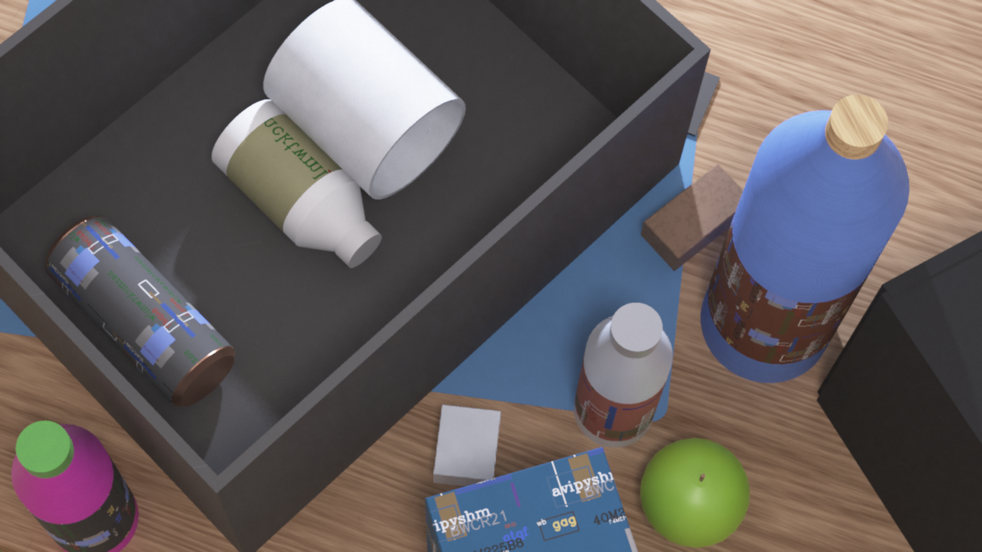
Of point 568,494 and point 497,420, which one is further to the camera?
point 497,420

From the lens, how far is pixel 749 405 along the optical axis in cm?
125.8

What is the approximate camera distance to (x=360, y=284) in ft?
4.196

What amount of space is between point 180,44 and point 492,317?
11.55 inches

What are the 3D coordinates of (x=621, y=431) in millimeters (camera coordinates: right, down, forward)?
(83, 99, 1210)

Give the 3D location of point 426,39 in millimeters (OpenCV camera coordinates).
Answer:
(-45, -167, 1346)

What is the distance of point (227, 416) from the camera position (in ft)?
4.082

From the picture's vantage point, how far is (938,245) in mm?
1302

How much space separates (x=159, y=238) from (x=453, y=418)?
240mm

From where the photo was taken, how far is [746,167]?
1320 millimetres

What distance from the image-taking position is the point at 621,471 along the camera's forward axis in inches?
48.84

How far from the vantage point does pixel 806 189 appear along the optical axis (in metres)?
1.027

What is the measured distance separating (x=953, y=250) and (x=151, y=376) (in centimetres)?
50.4

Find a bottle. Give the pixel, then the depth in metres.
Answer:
(622, 376), 1.128 metres

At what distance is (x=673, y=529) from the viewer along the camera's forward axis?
1.181 meters

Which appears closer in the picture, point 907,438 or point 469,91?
point 907,438

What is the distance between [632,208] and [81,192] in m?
0.377
